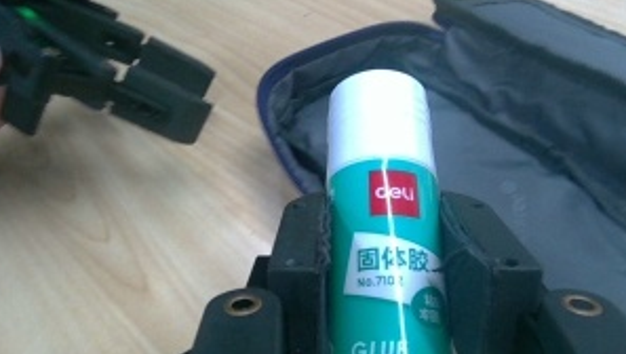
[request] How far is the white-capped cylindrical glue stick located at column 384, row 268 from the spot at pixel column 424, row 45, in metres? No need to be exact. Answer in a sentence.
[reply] The white-capped cylindrical glue stick located at column 384, row 268 and the spot at pixel column 424, row 45 are 0.22 metres apart.
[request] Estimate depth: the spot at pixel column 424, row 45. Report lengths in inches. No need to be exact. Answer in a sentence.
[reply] The distance between the lens and the spot at pixel column 424, row 45 is 11 inches.
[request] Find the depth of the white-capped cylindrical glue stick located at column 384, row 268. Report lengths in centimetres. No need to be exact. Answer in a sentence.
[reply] The white-capped cylindrical glue stick located at column 384, row 268 sits 9 centimetres from the camera.
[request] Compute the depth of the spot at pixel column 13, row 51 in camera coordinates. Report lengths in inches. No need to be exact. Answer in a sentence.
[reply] In camera coordinates, the spot at pixel column 13, row 51 has a depth of 7 inches.
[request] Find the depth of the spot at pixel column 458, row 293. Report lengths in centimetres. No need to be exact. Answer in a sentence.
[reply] Looking through the camera, the spot at pixel column 458, row 293 is about 8 centimetres away.
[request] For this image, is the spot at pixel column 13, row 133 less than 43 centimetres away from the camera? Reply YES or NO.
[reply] YES
